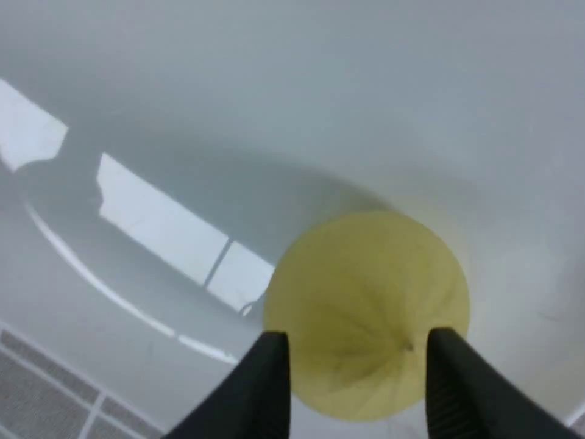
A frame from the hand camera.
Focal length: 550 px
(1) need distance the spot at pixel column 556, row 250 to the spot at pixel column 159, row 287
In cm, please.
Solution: Straight line: 12.9 cm.
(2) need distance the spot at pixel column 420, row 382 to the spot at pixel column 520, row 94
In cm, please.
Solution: Straight line: 8.4 cm.
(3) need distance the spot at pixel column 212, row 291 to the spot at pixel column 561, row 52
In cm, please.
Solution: Straight line: 12.9 cm.
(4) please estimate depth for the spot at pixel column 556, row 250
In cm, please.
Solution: Somewhere near 15.4 cm.
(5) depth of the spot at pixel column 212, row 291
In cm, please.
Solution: Roughly 19.0 cm from the viewpoint.
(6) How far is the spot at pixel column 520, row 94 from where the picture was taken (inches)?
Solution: Somewhere near 5.9 in.
